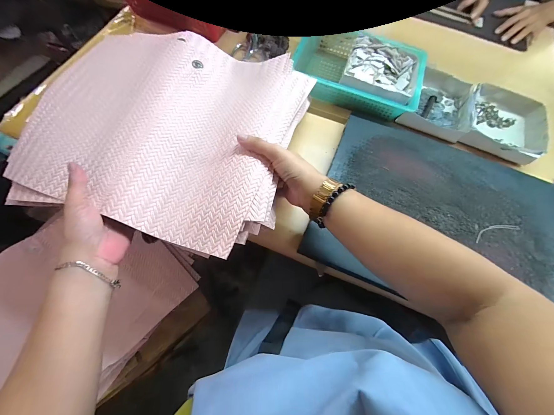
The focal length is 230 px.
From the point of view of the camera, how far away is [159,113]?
1.143 ft

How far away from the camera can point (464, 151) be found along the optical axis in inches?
17.35

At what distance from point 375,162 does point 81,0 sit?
1.791 m

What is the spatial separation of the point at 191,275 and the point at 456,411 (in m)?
0.477

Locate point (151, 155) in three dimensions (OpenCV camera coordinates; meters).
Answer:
(-0.180, -0.074, 0.332)

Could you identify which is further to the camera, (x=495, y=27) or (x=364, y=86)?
(x=495, y=27)

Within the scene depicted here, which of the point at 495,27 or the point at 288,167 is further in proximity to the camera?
the point at 495,27

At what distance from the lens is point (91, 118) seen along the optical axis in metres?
0.360

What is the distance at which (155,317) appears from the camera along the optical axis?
0.481m

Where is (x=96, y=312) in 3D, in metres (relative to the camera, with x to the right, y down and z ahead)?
(-0.204, 0.119, 0.262)

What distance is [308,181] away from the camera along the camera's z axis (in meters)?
0.288

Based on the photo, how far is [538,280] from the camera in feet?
1.141

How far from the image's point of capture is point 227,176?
0.312 meters

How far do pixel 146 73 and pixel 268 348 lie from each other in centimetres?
44.7

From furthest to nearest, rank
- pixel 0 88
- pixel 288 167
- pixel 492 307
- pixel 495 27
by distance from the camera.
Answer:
pixel 0 88 > pixel 495 27 > pixel 288 167 > pixel 492 307

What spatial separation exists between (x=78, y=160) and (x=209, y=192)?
0.199m

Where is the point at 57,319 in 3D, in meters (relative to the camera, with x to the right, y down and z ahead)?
(-0.225, 0.115, 0.239)

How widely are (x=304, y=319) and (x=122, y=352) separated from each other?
1.187 feet

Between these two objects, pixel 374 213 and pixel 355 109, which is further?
pixel 355 109

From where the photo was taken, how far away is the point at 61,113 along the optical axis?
36.7 cm

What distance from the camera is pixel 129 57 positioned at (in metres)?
0.412

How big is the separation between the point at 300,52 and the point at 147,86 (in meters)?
0.287

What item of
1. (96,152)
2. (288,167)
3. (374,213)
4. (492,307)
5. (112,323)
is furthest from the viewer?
(112,323)
